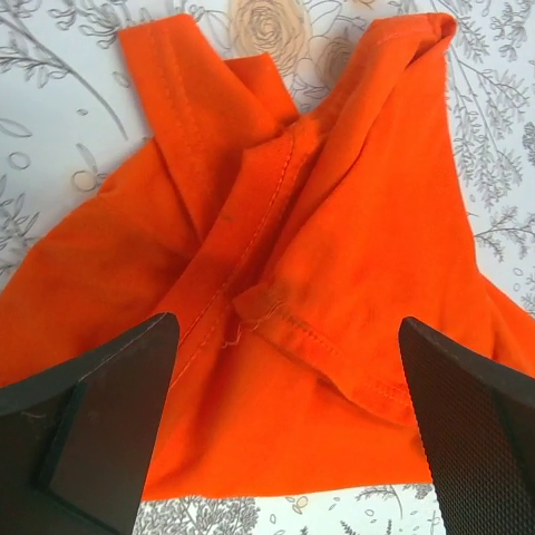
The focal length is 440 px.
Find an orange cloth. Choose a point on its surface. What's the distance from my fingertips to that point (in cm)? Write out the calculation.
Where the fingertips would meet: pixel (284, 324), depth ≈ 14.9 cm
Orange cloth: pixel (289, 233), depth ≈ 18.2 cm
Forward = object depth - fingertip depth = 18.2 - 14.9 = 3.3 cm
Right of the fingertips ≈ 0.2 cm
Down from the fingertips ≈ -3.4 cm
Straight-line distance = √(forward² + right² + down²) = √(3.3² + 0.2² + (-3.4)²) = 4.7 cm
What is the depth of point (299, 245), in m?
0.175
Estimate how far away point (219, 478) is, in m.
0.199
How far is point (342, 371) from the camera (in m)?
0.210
